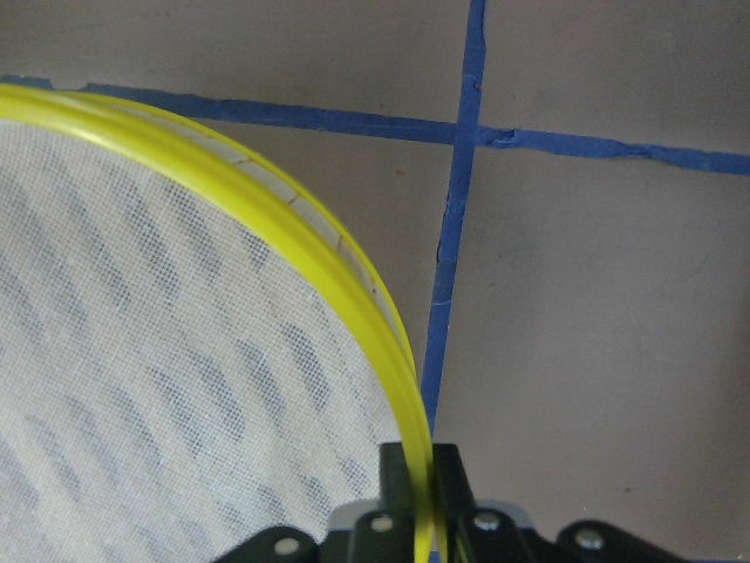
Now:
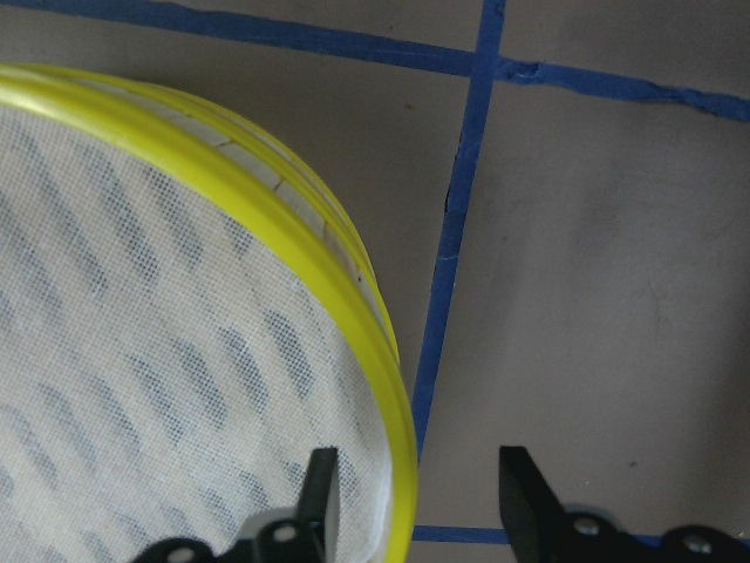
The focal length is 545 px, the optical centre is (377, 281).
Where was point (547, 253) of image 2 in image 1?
[533, 296]
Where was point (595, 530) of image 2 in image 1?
on the gripper
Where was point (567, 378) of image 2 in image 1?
[559, 410]
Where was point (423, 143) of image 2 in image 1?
[414, 203]
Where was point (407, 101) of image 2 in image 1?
[398, 168]
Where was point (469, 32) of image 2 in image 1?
[451, 106]
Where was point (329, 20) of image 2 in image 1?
[328, 103]
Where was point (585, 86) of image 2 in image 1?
[558, 147]
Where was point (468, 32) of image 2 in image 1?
[449, 106]
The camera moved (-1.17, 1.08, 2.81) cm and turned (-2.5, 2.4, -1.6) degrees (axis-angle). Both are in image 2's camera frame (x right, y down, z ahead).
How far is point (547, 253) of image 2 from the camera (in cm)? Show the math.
Same point in image 1: (533, 296)
Lens distortion: small
With the camera's turn undone = (533, 296) rotated by (2.5, -2.4, 1.6) degrees = (508, 276)
Parallax in x = 508 - 547 = -39 px
Pixels from centre = 508 - 377 = 131 px
Depth = (focal length * move right - pixels from centre * move ahead) / parallax = (545 * (-1.17) - 131 * 2.81) / (-39) = (-637.65 - 368.11) / (-39) = -1005.76 / (-39) = 25.8 cm
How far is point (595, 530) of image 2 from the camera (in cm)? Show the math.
Same point in image 1: it moves with the camera, so can't triangulate
Estimated depth ≈ 10.9 cm
